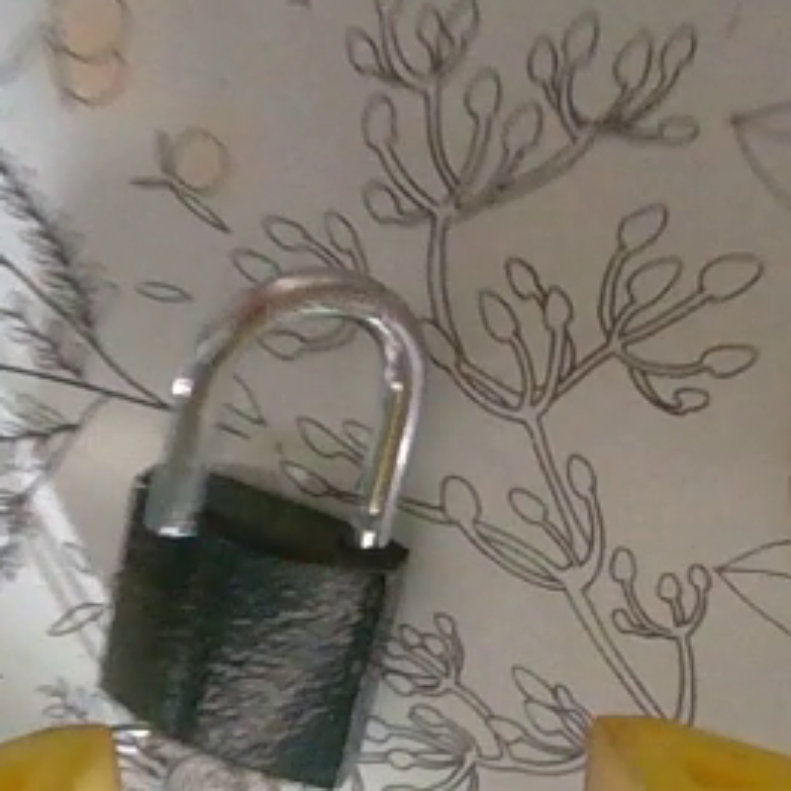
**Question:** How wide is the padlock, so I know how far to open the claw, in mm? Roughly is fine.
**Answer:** roughly 31 mm

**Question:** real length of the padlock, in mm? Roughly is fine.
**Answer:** roughly 55 mm

